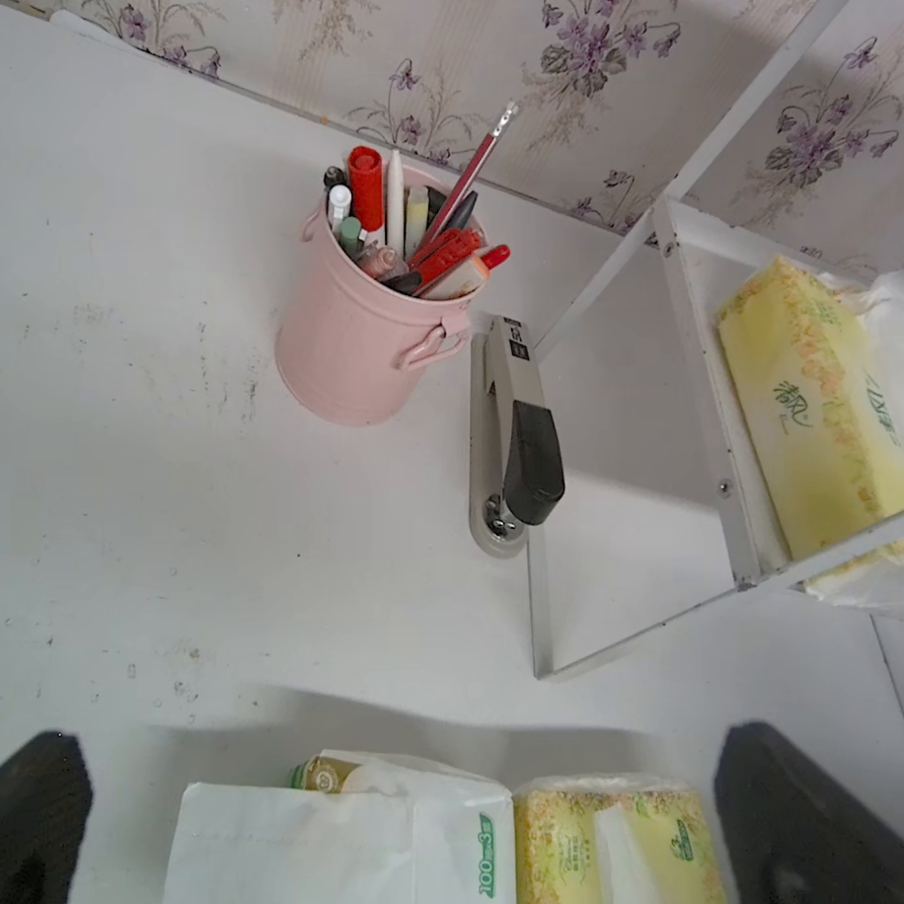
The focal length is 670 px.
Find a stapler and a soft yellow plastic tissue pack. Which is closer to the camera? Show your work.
Stapler: pixel (515, 470), depth ~ 37.1 cm
Soft yellow plastic tissue pack: pixel (818, 412), depth ~ 24.3 cm
Depths: 24.3 < 37.1
Closer to the camera: soft yellow plastic tissue pack
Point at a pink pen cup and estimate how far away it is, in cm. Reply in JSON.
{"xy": [357, 342], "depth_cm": 34.8}
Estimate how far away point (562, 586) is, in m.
0.40
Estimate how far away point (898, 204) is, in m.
0.65
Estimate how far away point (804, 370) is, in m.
0.25
